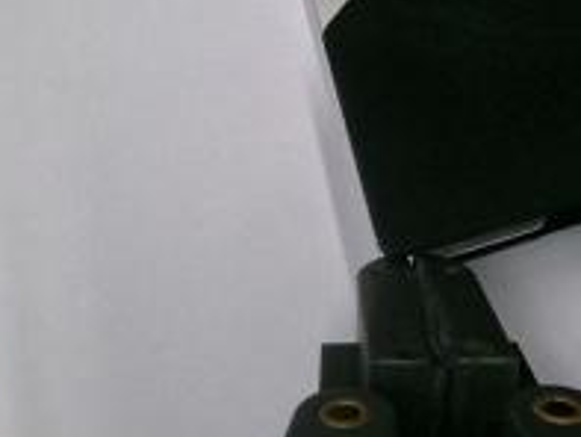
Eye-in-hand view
point (541, 400) camera range (cm) ... 6.9
point (476, 370) camera range (cm) ... 7.3
point (488, 308) camera range (cm) ... 8.2
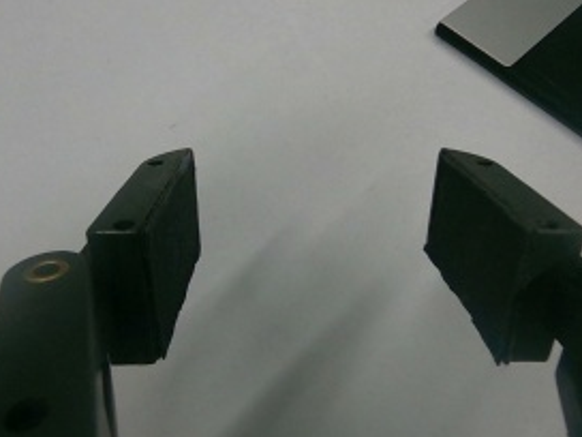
point (375, 157) camera range (cm) ... 14.4
point (317, 358) camera range (cm) ... 11.7
point (482, 106) camera range (cm) ... 15.4
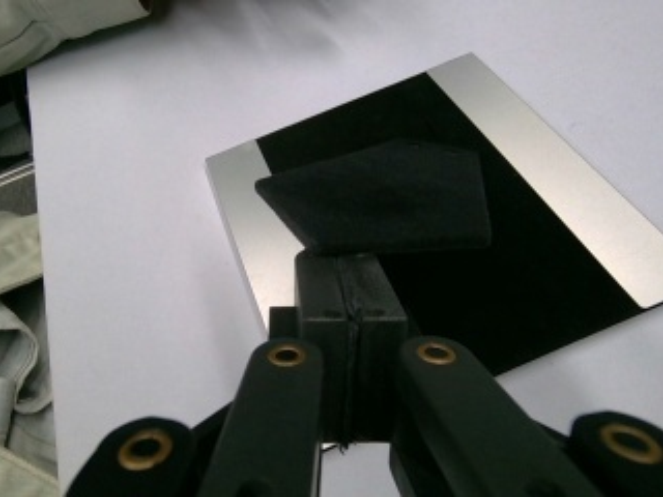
point (349, 30) camera range (cm) ... 29.1
point (361, 348) camera range (cm) ... 7.8
point (15, 181) camera range (cm) ... 131.7
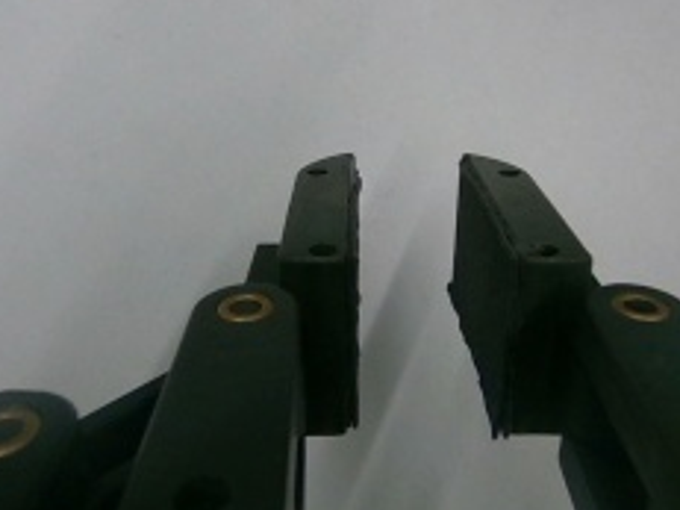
point (263, 181) camera range (cm) ... 13.9
point (472, 325) camera range (cm) ... 9.8
point (30, 142) camera range (cm) ... 13.9
